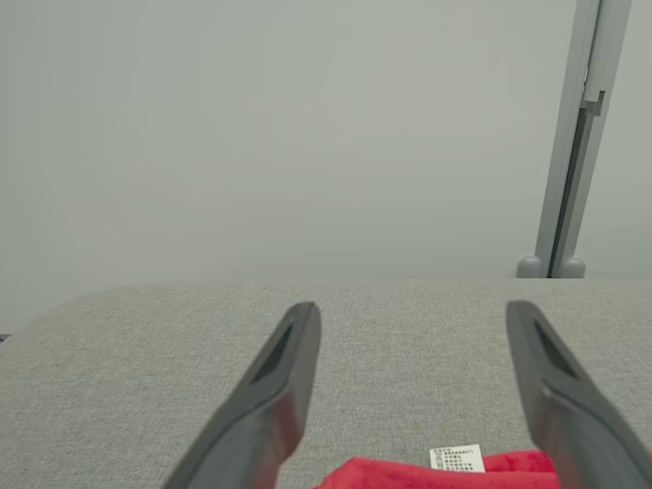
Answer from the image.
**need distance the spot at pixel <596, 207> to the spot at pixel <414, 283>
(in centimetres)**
~44.4 cm

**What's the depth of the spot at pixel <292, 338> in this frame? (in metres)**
~0.093 m

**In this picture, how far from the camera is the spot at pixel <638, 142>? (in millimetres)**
~637 mm

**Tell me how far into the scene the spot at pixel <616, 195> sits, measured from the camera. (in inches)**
~26.6 in

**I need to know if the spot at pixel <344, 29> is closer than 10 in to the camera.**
no

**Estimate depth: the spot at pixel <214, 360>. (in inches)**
~13.7 in

